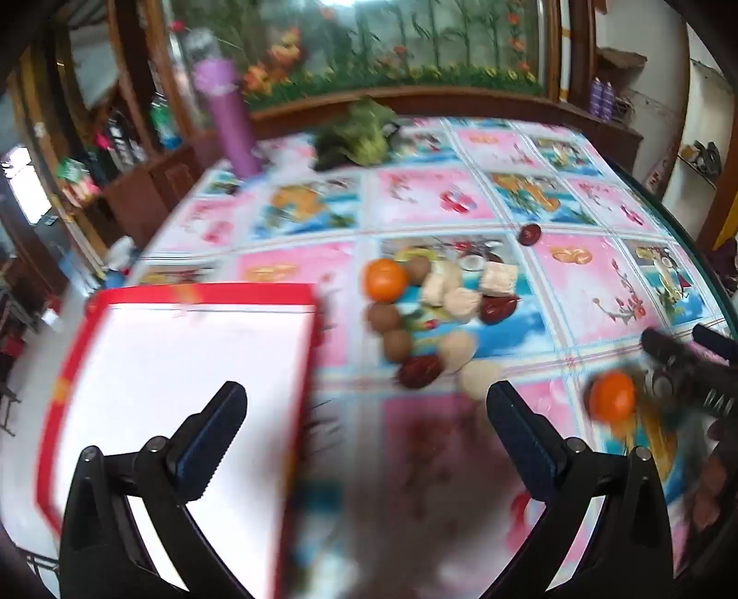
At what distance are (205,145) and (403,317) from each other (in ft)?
4.554

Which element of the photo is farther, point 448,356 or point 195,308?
point 195,308

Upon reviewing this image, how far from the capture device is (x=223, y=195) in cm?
38.5

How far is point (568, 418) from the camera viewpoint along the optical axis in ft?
0.442

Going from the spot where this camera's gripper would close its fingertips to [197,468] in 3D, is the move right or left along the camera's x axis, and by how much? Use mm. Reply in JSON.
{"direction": "left", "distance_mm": 49}

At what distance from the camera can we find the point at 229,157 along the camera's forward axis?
38.8 cm

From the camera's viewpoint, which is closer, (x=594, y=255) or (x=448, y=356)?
(x=448, y=356)

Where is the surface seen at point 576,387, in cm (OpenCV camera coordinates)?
(14.1, 5.6, 14.6)

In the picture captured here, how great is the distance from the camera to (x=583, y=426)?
0.128 meters

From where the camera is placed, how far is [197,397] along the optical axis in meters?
0.168

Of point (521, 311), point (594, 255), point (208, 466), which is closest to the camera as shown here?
point (208, 466)

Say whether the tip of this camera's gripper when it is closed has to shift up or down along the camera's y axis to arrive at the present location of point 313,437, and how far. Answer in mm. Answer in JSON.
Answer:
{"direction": "down", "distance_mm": 44}

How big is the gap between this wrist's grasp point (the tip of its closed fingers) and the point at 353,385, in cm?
4.6

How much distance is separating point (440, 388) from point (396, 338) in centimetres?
4.1

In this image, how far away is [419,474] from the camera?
0.434 feet

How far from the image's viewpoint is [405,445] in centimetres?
14.4

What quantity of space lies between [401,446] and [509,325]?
113 millimetres

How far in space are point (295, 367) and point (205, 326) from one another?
0.093m

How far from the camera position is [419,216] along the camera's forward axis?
277mm

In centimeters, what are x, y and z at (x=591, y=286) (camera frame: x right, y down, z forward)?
(20.1, -1.5, 19.5)

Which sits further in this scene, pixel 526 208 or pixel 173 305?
pixel 526 208

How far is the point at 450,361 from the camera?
0.542 feet

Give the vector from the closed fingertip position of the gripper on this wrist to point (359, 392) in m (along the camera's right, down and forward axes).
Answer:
(-0.004, 0.020, 0.038)

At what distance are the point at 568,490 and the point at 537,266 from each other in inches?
8.40

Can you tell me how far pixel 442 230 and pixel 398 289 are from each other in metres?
0.099

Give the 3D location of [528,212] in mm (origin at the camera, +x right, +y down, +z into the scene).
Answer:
(181, -102, 268)

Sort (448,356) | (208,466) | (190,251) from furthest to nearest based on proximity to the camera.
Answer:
(190,251), (448,356), (208,466)
